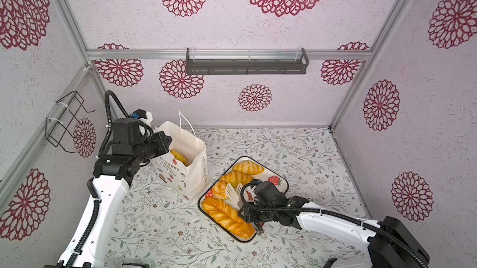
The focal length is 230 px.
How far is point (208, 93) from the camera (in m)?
1.126
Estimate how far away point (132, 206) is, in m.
0.949
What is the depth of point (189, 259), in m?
0.821
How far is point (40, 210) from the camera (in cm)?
73.1
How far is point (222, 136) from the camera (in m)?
1.206
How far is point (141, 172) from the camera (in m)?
1.063
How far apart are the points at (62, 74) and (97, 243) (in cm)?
70.8
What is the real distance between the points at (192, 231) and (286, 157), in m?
0.569
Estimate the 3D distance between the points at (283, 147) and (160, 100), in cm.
66.7
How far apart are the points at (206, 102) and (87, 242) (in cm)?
88.0
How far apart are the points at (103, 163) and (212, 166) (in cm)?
62.3
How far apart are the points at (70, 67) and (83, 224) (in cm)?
71.4
